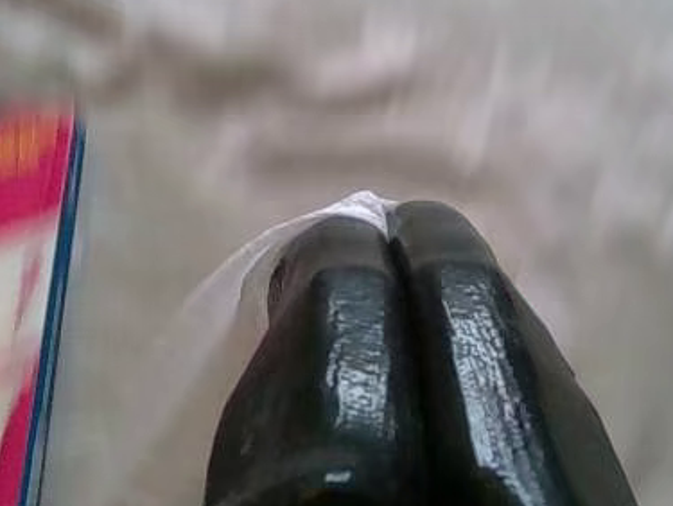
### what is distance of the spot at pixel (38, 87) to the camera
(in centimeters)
28.8 cm

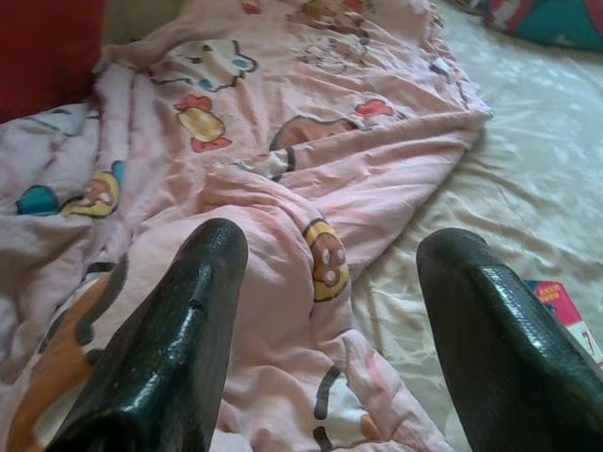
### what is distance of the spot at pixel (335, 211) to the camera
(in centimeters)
43.0 cm

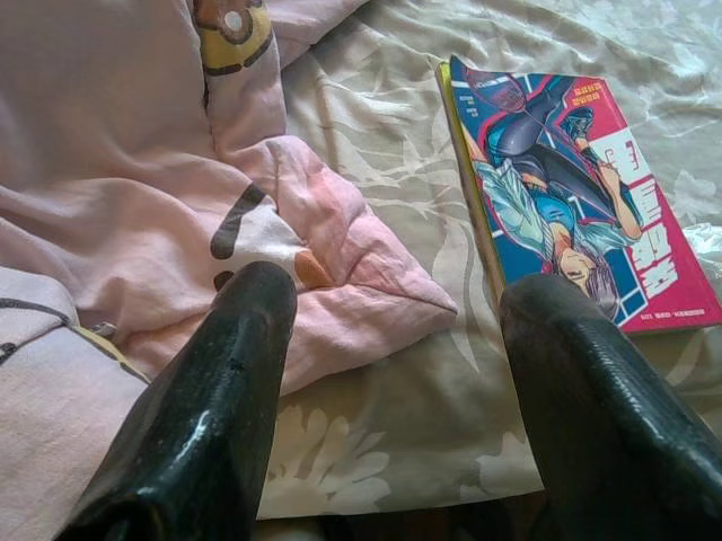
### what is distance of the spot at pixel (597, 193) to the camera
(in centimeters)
31.9 cm

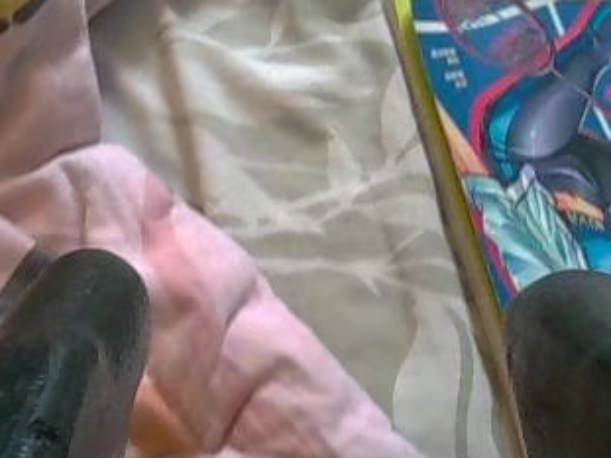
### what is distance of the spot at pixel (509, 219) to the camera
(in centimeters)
27.7 cm

